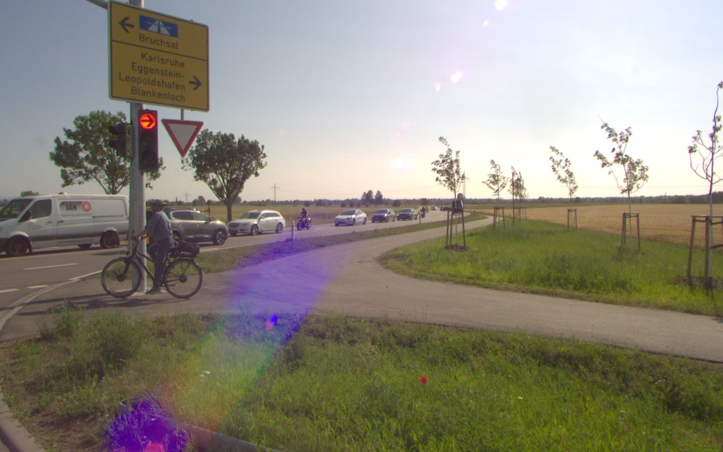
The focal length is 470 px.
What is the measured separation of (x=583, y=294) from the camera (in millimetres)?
10527

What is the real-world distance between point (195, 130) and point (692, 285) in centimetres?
1256

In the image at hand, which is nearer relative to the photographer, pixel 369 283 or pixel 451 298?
pixel 451 298

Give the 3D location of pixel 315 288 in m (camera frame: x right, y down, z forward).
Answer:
(-1.04, 1.33, 10.60)

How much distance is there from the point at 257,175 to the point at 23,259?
3403 centimetres

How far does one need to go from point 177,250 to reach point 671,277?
44.2ft

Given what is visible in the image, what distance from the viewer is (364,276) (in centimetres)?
1263

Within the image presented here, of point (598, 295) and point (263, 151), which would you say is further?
point (263, 151)

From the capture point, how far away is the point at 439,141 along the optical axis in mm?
21637

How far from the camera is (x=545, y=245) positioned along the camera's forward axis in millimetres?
24186

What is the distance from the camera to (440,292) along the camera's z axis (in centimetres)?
1051

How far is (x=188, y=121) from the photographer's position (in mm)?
9496

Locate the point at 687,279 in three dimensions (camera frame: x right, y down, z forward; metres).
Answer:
(8.49, 1.34, 12.99)

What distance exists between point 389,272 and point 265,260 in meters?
4.57

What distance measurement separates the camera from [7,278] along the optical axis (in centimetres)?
1047

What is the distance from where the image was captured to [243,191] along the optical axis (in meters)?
51.9

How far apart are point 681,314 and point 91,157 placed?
41.1 metres

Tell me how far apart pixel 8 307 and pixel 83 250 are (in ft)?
41.6

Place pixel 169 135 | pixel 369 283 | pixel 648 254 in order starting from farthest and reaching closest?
pixel 648 254 → pixel 369 283 → pixel 169 135

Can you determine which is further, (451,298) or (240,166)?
(240,166)

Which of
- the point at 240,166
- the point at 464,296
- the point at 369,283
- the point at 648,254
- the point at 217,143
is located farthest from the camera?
the point at 240,166

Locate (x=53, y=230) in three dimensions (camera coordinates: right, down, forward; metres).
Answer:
(-12.03, 0.18, 17.83)

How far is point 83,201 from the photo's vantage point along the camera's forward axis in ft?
62.1
